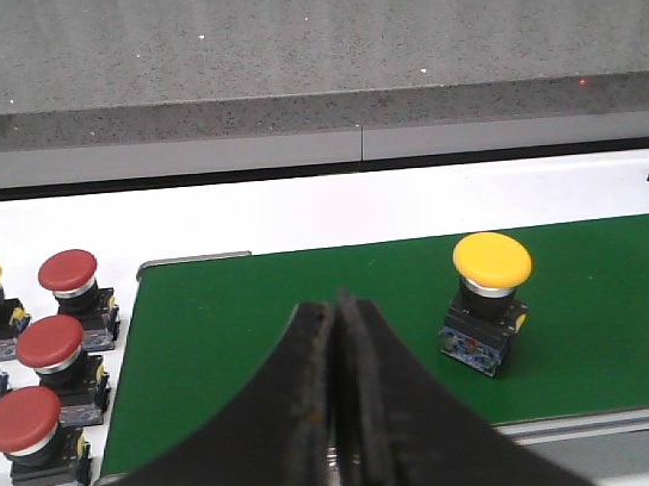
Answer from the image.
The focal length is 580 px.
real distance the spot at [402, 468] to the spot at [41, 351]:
33.9 centimetres
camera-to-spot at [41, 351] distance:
35.3 centimetres
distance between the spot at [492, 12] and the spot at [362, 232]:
33.4 centimetres
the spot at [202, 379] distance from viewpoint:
34.1 centimetres
